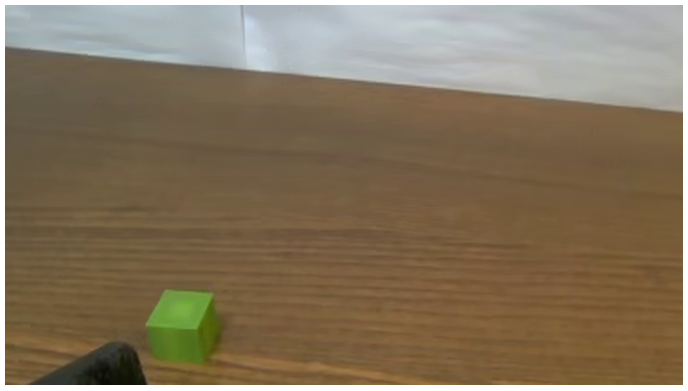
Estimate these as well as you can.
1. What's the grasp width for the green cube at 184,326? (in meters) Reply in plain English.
0.036 meters wide.
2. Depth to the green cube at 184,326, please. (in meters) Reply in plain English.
I'd estimate 0.295 meters.
